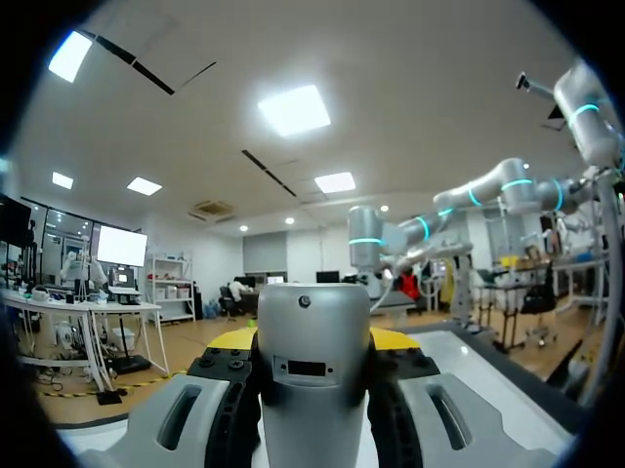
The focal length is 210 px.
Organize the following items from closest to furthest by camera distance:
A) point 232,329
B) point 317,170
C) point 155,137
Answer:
point 155,137, point 317,170, point 232,329

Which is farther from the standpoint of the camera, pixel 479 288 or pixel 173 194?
pixel 173 194

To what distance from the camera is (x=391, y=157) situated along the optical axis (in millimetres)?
2745

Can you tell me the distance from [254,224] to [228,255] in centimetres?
132.3

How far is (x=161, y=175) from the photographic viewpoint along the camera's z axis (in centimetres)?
249.7

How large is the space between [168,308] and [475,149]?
6.595 meters

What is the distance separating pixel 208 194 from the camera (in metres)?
3.448

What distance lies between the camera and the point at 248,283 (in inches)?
214.71

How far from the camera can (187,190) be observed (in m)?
3.154

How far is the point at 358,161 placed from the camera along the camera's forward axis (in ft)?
9.430

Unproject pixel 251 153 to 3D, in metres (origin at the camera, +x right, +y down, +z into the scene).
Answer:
(-0.880, -1.168, 2.493)

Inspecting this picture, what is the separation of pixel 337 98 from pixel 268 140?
3.329ft

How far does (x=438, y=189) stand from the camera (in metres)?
3.682

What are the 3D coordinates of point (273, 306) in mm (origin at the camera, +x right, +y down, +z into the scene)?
(-16, 25, 74)

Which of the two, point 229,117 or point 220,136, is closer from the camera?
point 229,117

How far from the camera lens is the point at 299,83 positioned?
149.0 cm

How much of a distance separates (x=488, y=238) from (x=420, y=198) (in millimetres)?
2330

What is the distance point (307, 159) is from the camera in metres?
2.787

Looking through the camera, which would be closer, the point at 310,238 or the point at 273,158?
the point at 273,158

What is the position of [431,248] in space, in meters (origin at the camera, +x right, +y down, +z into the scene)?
(0.925, 0.059, 1.508)

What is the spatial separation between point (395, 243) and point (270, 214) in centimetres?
426.5

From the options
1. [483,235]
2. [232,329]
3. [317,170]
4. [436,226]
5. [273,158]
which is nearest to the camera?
[436,226]

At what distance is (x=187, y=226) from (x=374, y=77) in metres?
5.088
